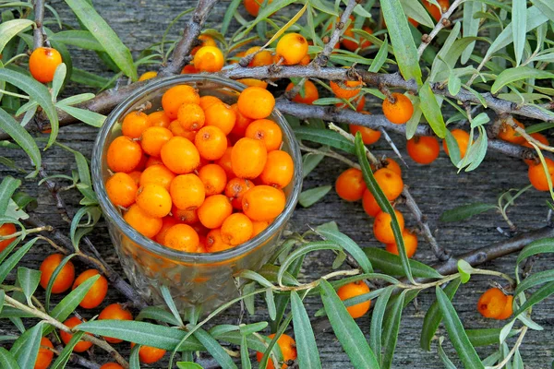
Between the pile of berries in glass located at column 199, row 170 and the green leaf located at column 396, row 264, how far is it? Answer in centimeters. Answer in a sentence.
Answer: From the green leaf located at column 396, row 264 to the pile of berries in glass located at column 199, row 170 it is 7.0 cm.
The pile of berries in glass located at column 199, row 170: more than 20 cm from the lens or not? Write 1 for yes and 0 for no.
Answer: 1
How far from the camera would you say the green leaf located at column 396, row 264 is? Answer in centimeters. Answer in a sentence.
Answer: In this image, the depth of the green leaf located at column 396, row 264 is roughly 35.7 cm.
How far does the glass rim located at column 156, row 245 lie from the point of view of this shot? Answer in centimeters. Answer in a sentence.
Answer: The estimated depth of the glass rim located at column 156, row 245 from the camera is 33.2 cm.
